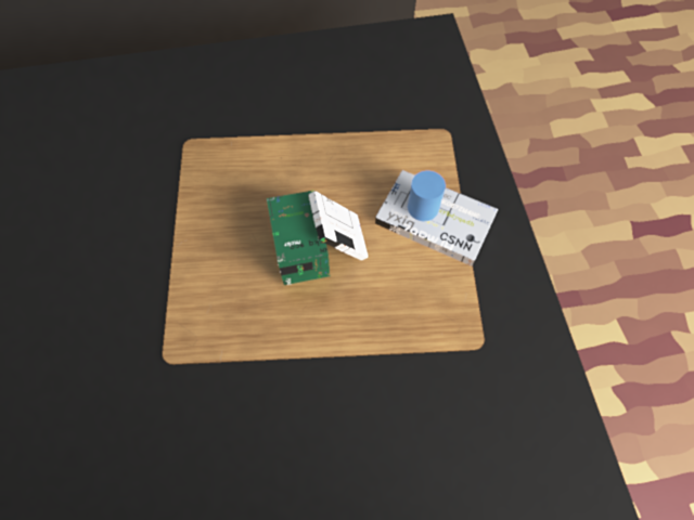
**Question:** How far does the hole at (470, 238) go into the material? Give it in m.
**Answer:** 0.013

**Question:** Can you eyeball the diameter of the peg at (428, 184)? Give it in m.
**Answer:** 0.033

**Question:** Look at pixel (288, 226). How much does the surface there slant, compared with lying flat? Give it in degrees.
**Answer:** 0

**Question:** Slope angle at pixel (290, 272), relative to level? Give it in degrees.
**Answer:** 90

